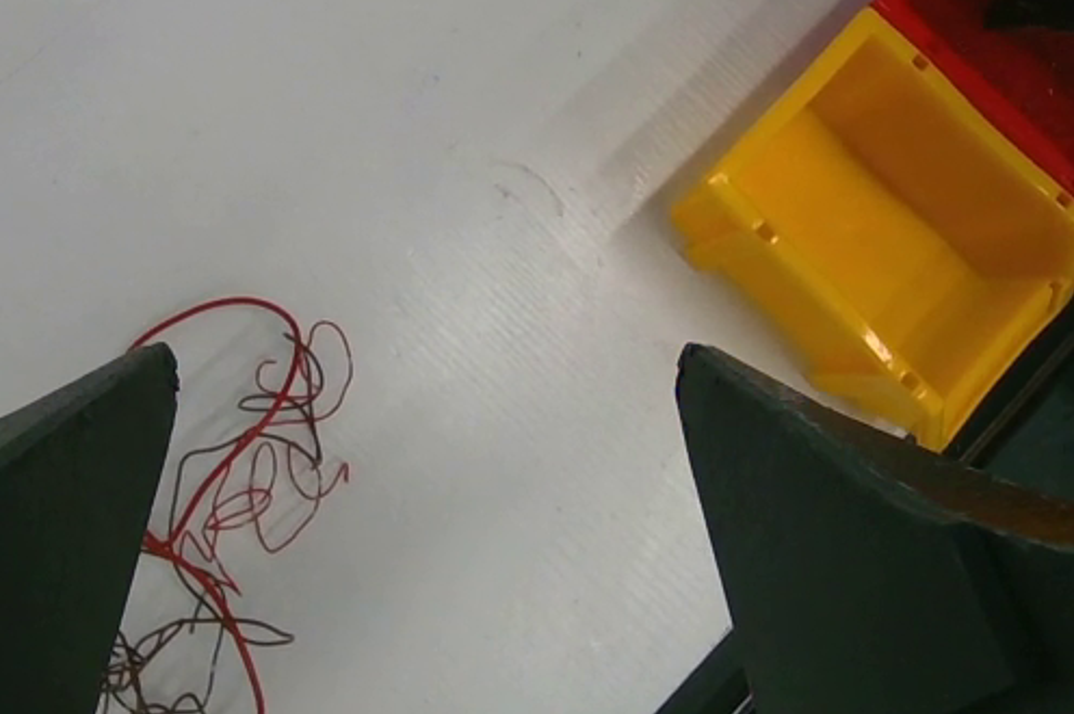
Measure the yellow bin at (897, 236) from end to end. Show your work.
Physical size ≈ 12.8 cm
Edge pixels: (795, 340), (995, 130)
Apparent size = √((995 - 795)² + (340 - 130)²) = 290 px
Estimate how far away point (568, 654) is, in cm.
40.6
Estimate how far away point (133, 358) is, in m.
0.13
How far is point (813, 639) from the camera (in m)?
0.10
